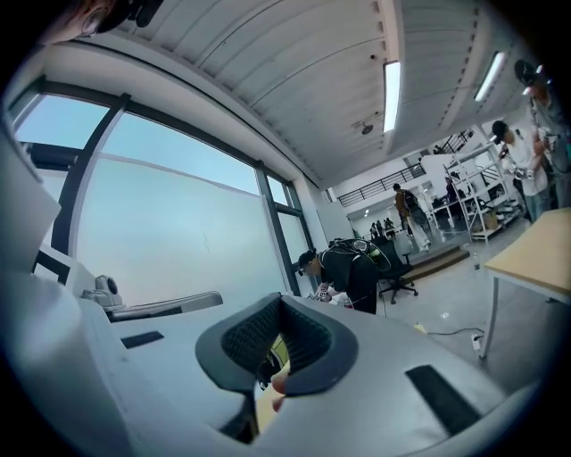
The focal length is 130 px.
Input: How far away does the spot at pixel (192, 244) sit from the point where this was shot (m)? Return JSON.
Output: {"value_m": 0.79}
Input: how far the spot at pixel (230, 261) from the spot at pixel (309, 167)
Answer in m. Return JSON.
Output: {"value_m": 2.54}
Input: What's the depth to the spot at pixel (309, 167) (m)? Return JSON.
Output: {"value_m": 2.73}
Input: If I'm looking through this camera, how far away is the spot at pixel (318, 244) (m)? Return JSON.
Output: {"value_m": 2.22}
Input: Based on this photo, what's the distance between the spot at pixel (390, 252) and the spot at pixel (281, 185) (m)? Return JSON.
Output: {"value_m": 2.41}
